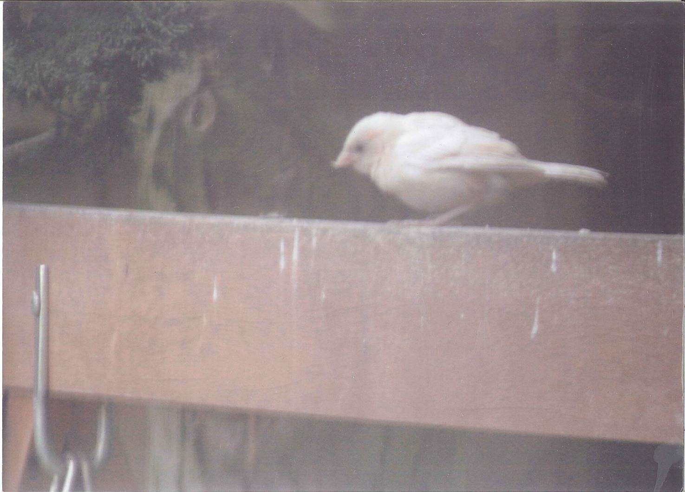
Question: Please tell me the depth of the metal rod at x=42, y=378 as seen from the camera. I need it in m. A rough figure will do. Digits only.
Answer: 0.48

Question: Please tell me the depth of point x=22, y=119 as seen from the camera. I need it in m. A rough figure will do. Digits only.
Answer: 0.49

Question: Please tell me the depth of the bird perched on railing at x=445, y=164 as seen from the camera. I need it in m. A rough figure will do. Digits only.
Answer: 0.48

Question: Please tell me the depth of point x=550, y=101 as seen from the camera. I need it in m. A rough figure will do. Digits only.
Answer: 0.49

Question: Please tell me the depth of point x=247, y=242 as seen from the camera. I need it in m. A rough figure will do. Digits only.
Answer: 0.46

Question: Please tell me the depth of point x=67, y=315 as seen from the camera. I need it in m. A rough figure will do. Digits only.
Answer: 0.48

